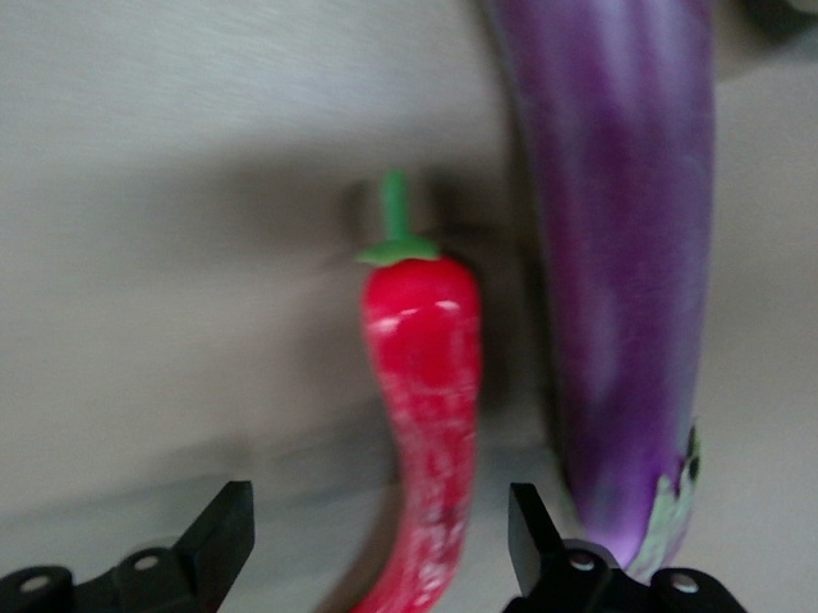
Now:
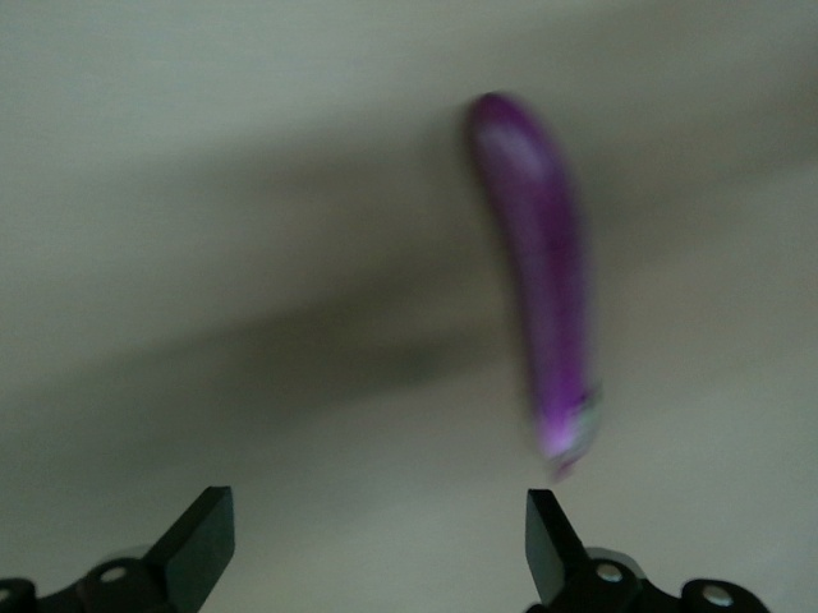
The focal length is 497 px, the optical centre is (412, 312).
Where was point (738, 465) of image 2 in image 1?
out of view
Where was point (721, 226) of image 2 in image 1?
out of view
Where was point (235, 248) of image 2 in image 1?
out of view
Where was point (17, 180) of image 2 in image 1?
out of view
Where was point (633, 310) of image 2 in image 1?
[771, 302]
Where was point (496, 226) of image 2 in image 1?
[492, 81]
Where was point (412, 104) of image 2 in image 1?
out of view
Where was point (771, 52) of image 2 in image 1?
out of view
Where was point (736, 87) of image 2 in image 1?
out of view
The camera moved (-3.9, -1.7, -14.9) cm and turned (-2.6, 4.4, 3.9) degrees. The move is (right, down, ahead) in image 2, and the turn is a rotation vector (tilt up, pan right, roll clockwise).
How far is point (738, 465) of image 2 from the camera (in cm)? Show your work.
Match in image 1: out of view, so can't triangulate
Depth by eye ≈ 40.2 cm
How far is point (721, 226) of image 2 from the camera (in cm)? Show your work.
Match in image 1: out of view, so can't triangulate
Depth by eye ≈ 30.2 cm
